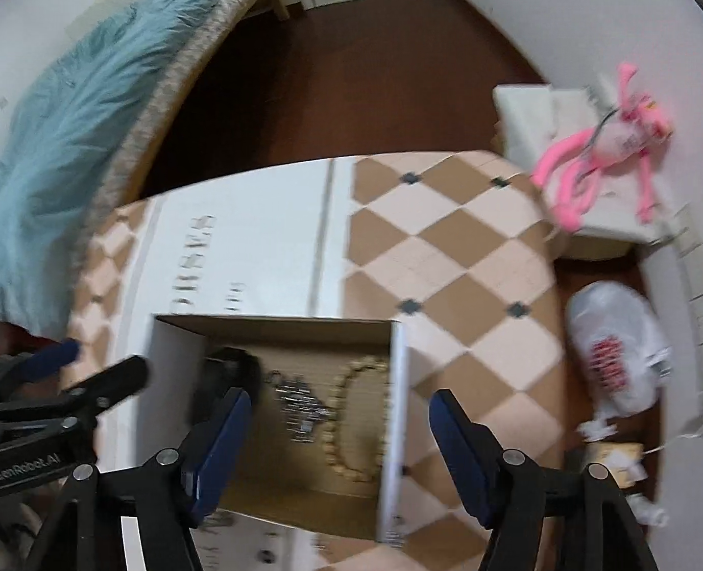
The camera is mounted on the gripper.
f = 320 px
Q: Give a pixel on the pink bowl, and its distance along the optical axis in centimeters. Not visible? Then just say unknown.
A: unknown
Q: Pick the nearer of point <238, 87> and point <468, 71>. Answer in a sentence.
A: Of point <238, 87> and point <468, 71>, the camera is closer to point <468, 71>.
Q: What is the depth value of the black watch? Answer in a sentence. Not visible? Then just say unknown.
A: From where the picture was taken, the black watch is about 19.9 centimeters away.
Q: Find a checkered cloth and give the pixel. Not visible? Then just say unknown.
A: <449, 251>
